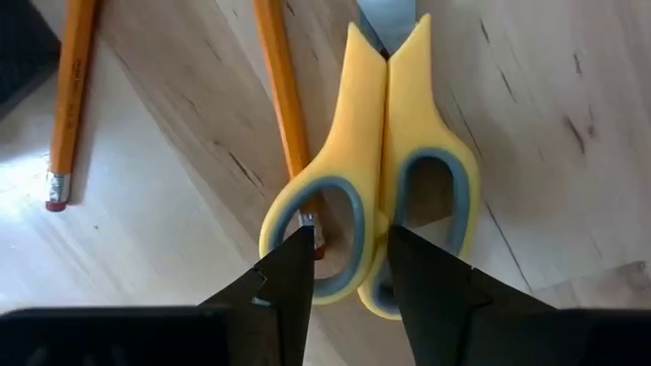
Operator: Along the gripper frame's vertical axis, how far is the yellow-handled scissors located at x=378, y=193 from where the gripper points in mm? Use a full sentence.
Robot: Aligning the fingers with the yellow-handled scissors located at x=378, y=193, as seen in the wrist camera, takes a vertical move of 17 millimeters up.
Operator: can u tell if the orange pencil located at x=287, y=107 is left or right of gripper
Use a full sentence.
Robot: The lateral correction needed for the orange pencil located at x=287, y=107 is to the left.
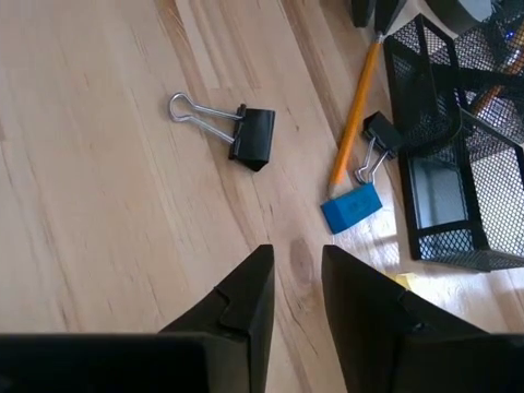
Operator: Along the gripper frame's vertical axis, how far is the pencil located at x=355, y=115 from where the gripper points in mm? Use a full sentence.
Robot: Aligning the fingers with the pencil located at x=355, y=115, as seen in the wrist camera, takes a vertical move of 21 millimeters up.
Operator: can u tell if the blue eraser located at x=350, y=207 is left or right of gripper
Use a full sentence.
Robot: The lateral correction needed for the blue eraser located at x=350, y=207 is to the right.
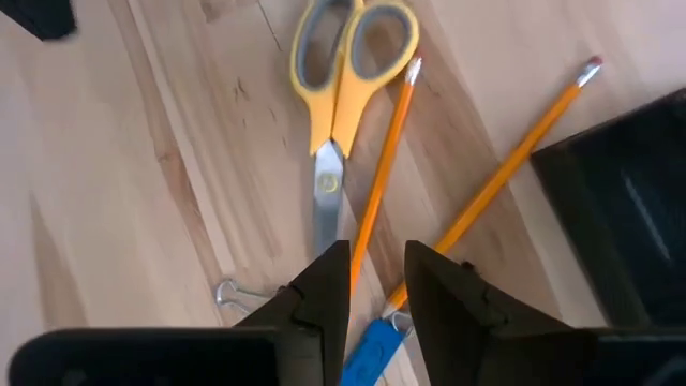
Operator: Along the gripper frame's vertical axis, how far is the blue eraser located at x=373, y=349 from where the gripper points in mm? Use a full sentence.
Robot: Aligning the fingers with the blue eraser located at x=373, y=349, as seen in the wrist camera, takes a vertical move of 86 millimeters down.
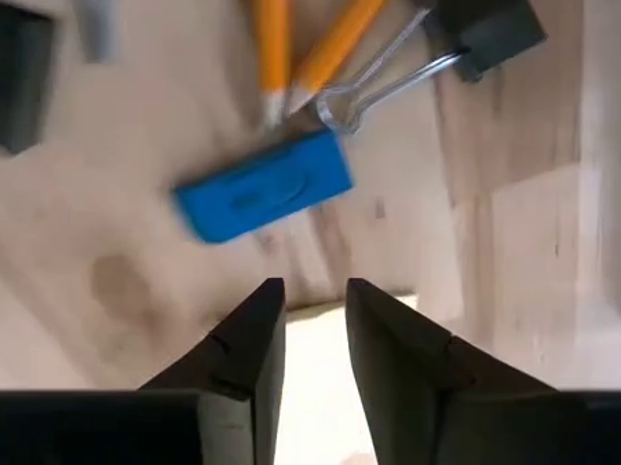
Operator: Along the gripper frame's vertical axis, how far is the small blue eraser located at x=260, y=183 from where the gripper points in mm? Use a full sentence.
Robot: Aligning the fingers with the small blue eraser located at x=260, y=183, as seen in the wrist camera, takes a vertical move of 21 millimeters up.
